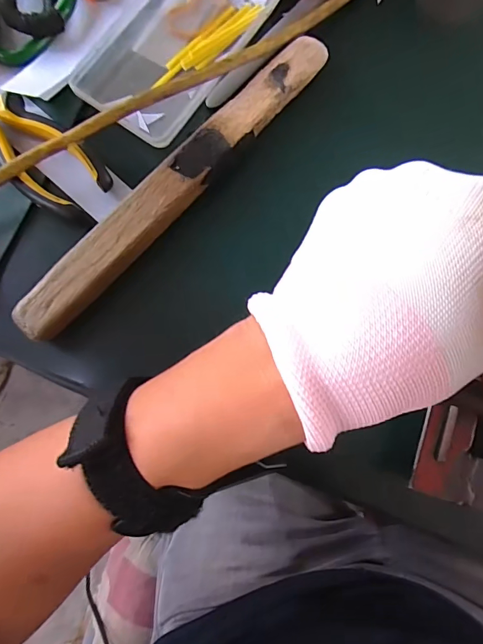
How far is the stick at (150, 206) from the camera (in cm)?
27.7
